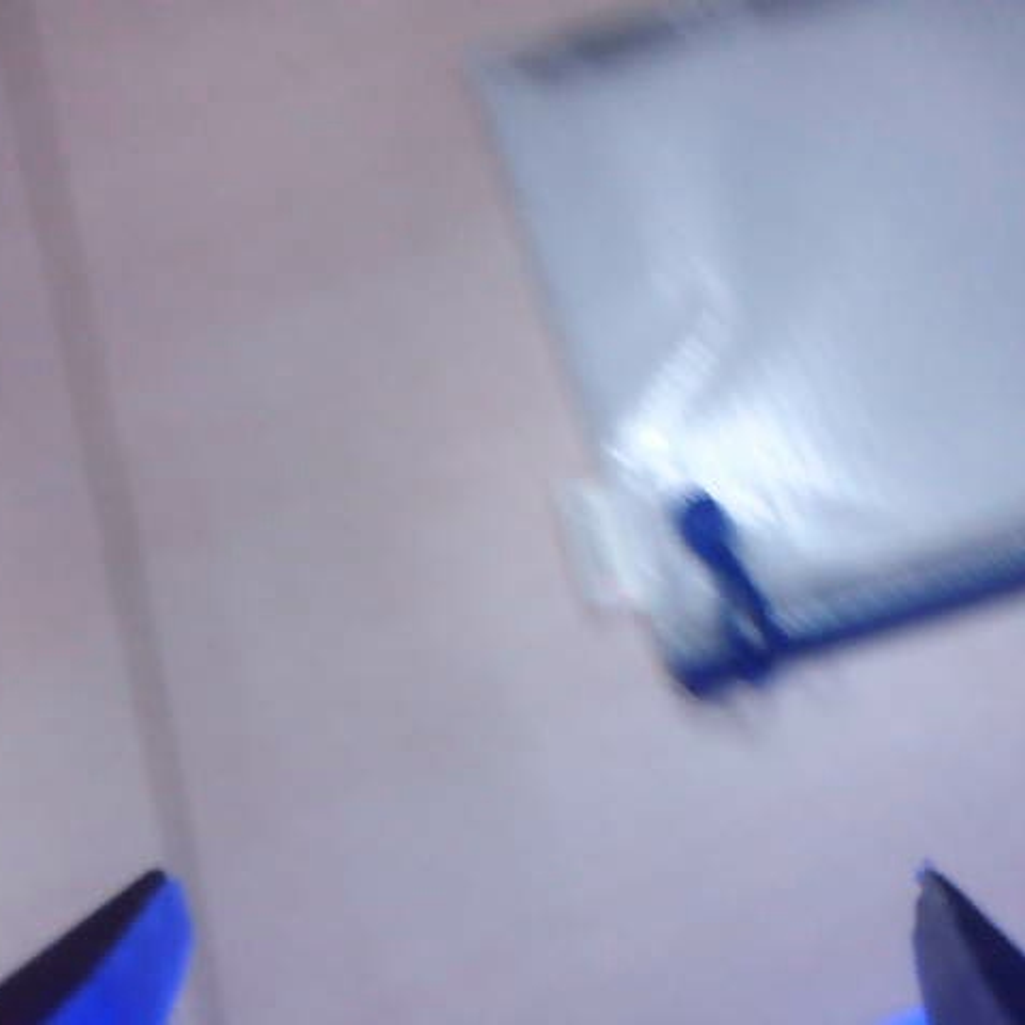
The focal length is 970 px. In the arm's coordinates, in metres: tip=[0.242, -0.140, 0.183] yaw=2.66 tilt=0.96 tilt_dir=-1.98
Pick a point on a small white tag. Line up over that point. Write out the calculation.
Small white tag: at (607, 554)
Where the gripper would land: (657, 954)
Error right in the image ~ -0.016 m
Error up in the image ~ 0.108 m
Image right, in the arm's axes = (cos(yaw), sin(yaw)) = (cos(2.66), sin(2.66)) = (-0.886, 0.463)
Image up, in the arm's axes = (-sin(yaw), cos(yaw)) = (-0.463, -0.886)
Move = error right * image right + error up * image up = -0.016 * (-0.886, 0.463) + 0.108 * (-0.463, -0.886) = (-0.036, -0.103) m
Target = tip + move = (0.242, -0.140) + (-0.036, -0.103) = (0.206, -0.243) m
Distance to move = sqrt((-0.036)**2 + (-0.103)**2) = 0.109 m
Lined up before moving (within 0.02 m)? 0.109 >= 0.02, so no
